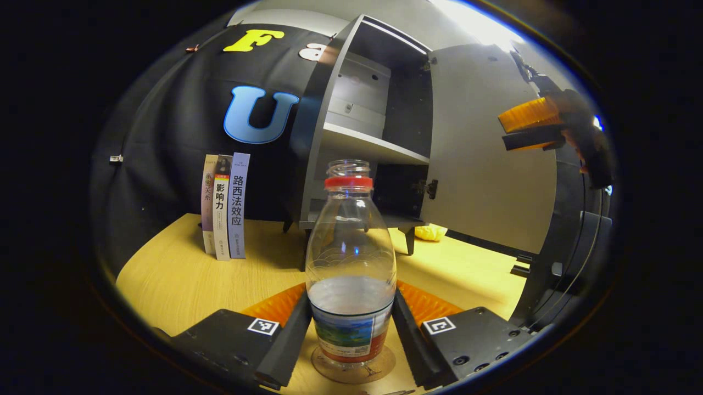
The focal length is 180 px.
| the spot at pixel (295, 291) z-depth (inches) | 4.5 |
| the spot at pixel (373, 139) z-depth (inches) | 13.4 |
| the spot at pixel (419, 129) z-depth (inches) | 20.2 |
